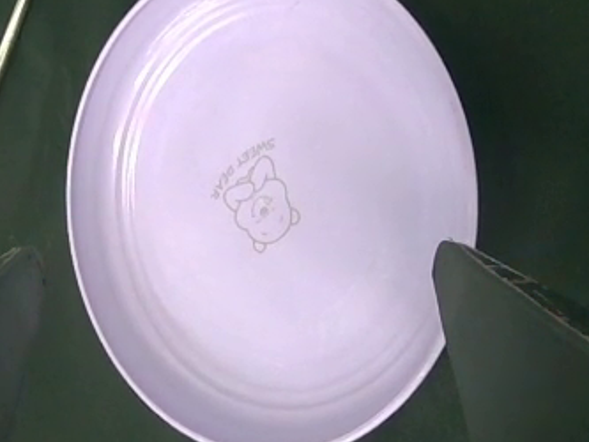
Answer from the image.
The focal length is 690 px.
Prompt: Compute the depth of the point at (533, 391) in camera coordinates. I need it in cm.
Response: About 10.6 cm from the camera.

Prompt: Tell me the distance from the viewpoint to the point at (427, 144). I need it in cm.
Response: Its depth is about 24.0 cm.

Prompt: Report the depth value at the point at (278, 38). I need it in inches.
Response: The depth is 10.9 in.

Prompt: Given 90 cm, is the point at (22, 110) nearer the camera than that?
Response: yes

